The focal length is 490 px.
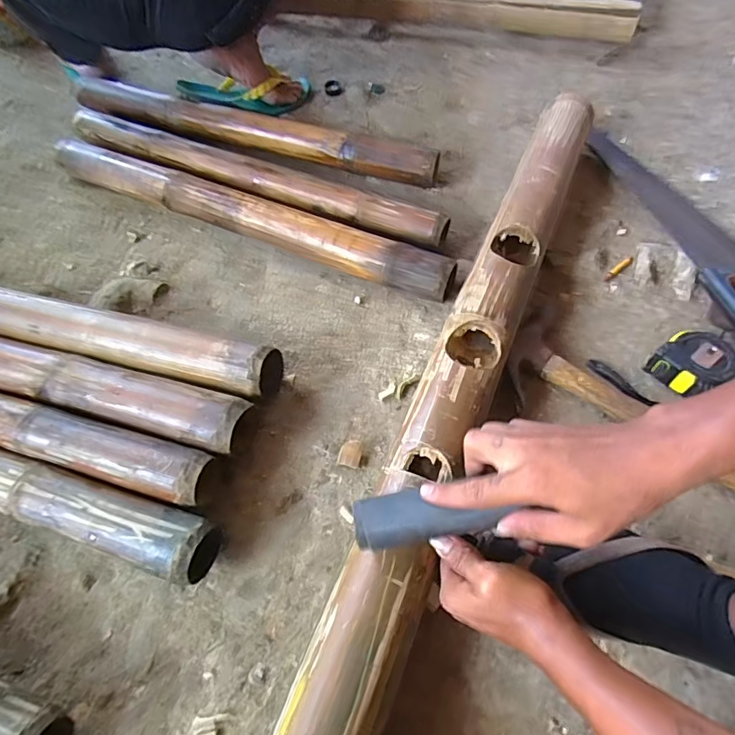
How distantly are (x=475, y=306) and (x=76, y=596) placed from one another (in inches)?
19.65

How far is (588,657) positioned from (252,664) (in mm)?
279

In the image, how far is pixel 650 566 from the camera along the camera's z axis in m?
0.420

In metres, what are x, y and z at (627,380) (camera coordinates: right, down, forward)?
(0.312, 0.015, 0.588)

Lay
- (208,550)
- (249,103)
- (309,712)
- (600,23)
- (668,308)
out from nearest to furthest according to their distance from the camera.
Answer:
(309,712), (208,550), (668,308), (249,103), (600,23)

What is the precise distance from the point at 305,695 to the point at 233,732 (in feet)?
0.350

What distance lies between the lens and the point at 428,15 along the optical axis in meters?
1.006

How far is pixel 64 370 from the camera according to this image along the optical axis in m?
0.526

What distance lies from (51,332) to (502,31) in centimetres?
100.8

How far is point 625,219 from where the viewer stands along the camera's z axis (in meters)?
0.722

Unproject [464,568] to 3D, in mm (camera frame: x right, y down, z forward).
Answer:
(77, 159, 388)

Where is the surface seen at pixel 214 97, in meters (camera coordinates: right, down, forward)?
(-0.264, -0.466, 0.846)

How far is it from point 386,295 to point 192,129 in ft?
1.530

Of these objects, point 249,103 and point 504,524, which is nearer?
point 504,524

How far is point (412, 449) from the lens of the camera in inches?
17.95

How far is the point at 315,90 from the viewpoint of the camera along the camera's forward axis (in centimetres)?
92.7

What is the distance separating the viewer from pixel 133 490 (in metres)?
0.476

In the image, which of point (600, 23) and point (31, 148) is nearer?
point (31, 148)

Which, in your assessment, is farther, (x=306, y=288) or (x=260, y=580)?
(x=306, y=288)

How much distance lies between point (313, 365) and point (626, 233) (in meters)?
0.489

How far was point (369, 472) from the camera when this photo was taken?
522 millimetres

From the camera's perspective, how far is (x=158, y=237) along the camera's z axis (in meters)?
0.736

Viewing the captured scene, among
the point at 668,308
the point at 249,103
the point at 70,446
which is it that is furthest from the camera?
the point at 249,103
